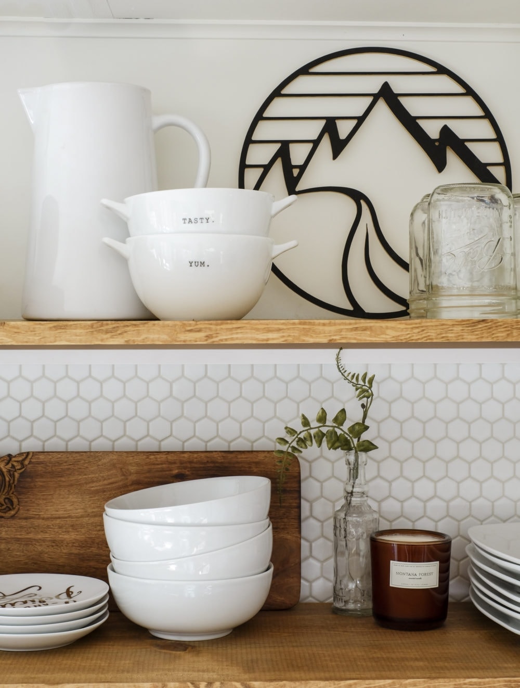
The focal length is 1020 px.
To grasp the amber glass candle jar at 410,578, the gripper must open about 7.8 cm.
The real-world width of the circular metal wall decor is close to 29.3 cm.
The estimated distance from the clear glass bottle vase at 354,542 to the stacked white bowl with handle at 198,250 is 36.3 cm.
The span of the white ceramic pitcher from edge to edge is 17.0 cm.
